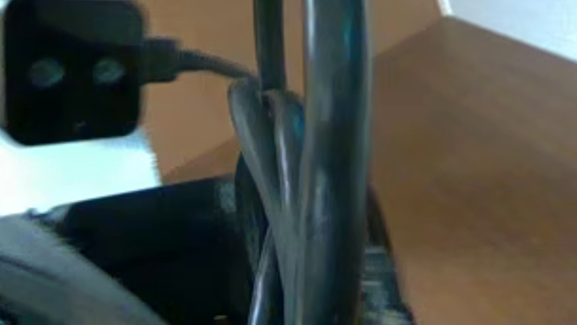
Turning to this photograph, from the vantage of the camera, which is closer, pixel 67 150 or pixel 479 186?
pixel 67 150

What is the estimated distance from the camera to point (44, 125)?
0.601 feet

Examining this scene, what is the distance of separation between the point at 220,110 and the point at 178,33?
147mm

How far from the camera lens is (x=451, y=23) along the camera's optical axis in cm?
104.3

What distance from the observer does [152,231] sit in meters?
0.192

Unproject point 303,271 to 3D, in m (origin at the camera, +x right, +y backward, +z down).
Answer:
(0.002, -0.068, 0.012)

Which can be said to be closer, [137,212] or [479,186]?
[137,212]

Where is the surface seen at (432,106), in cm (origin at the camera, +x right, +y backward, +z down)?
(20.3, -86.1, -7.9)

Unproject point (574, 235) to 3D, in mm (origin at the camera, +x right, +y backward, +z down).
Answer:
(274, -583, 70)

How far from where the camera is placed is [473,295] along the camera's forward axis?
576mm

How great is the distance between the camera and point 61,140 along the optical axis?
0.188m

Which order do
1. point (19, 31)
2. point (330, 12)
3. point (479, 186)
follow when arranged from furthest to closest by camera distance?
point (479, 186) > point (19, 31) > point (330, 12)

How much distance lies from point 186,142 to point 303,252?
957 mm

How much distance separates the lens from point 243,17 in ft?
3.125

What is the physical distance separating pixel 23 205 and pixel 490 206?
55.7cm

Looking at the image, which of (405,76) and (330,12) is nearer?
(330,12)

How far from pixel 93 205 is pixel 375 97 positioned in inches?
31.34

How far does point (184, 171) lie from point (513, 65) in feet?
1.743

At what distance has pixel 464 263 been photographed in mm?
610

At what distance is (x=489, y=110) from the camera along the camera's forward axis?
798 millimetres

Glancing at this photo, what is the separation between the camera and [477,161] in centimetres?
72.7

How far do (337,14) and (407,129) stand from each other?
31.31 inches

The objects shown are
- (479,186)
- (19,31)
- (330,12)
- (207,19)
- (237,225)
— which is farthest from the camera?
(207,19)
